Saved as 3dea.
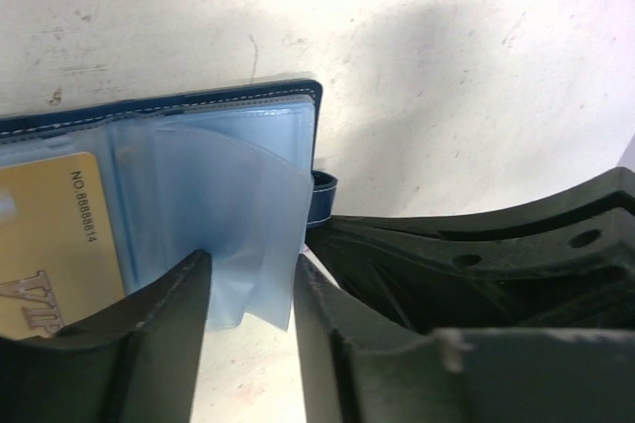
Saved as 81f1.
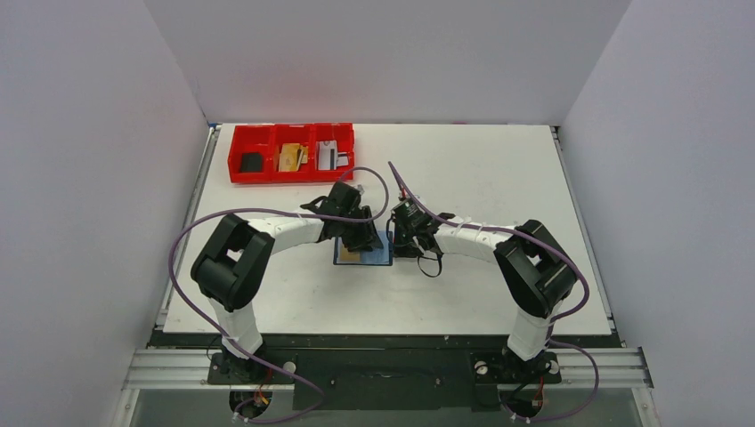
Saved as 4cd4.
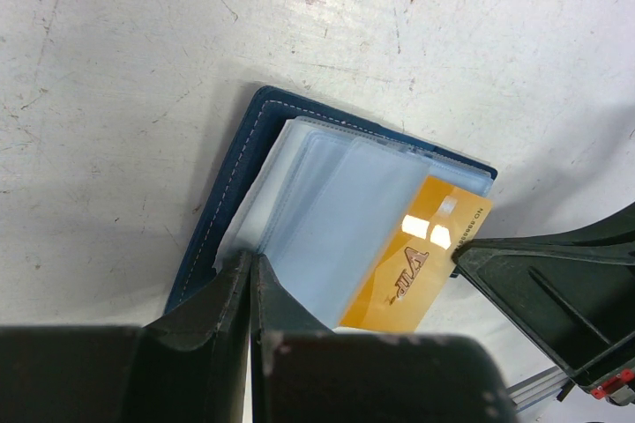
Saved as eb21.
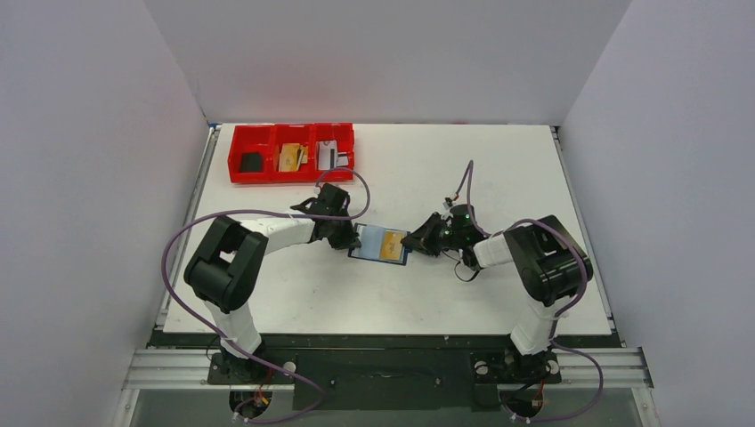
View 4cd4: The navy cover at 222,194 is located three centimetres from the end effector's fingertips.
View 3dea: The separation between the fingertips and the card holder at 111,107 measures seven centimetres.
